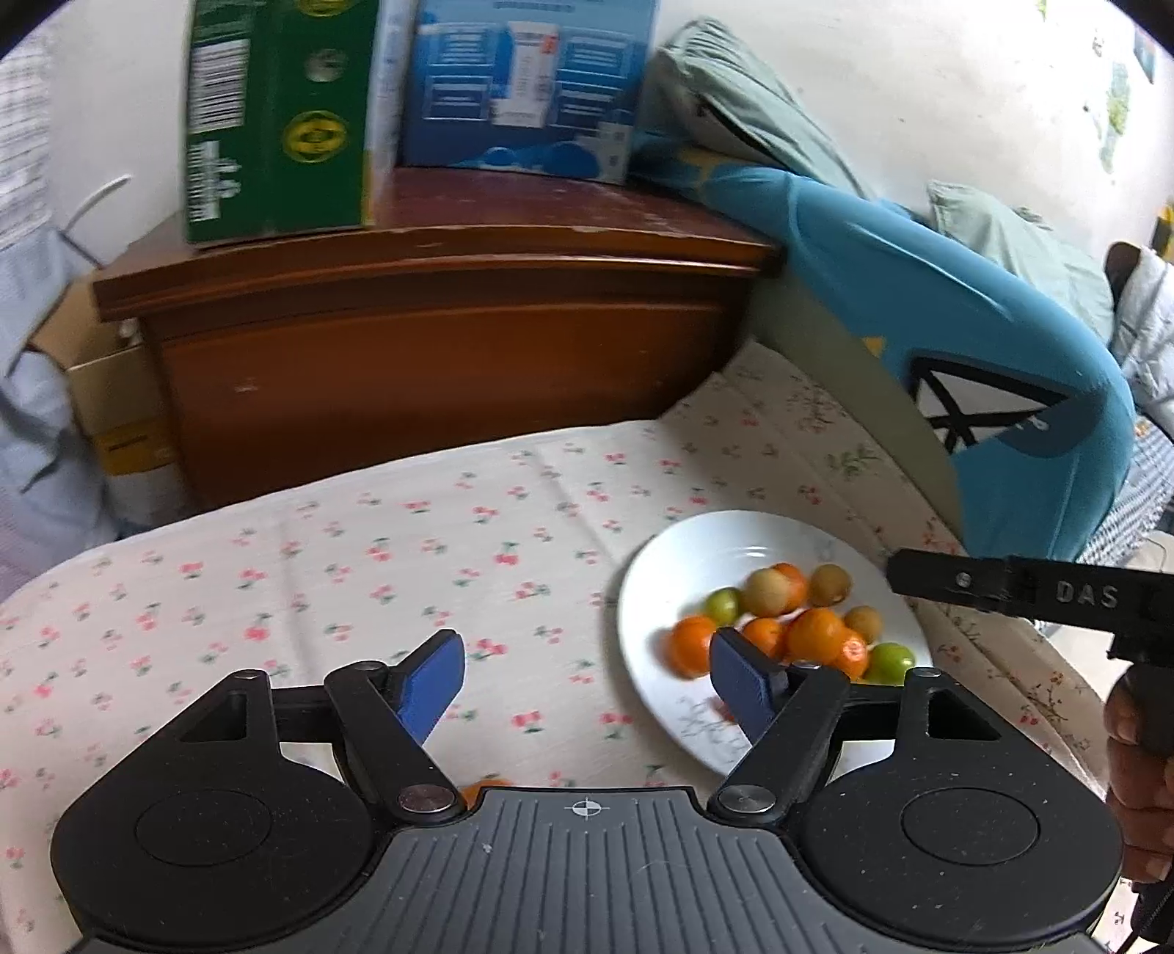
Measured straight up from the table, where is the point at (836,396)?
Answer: 9 centimetres.
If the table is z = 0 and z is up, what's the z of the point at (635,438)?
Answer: 0 centimetres.
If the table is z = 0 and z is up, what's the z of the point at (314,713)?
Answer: 16 centimetres.
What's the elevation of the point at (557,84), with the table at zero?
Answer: 25 centimetres.
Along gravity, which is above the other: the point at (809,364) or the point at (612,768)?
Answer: The point at (809,364).
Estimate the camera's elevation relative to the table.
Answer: 25 centimetres.
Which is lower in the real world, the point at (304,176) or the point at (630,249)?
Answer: The point at (630,249).
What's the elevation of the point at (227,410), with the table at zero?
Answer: 4 centimetres.
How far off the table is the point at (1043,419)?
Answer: 18 centimetres.
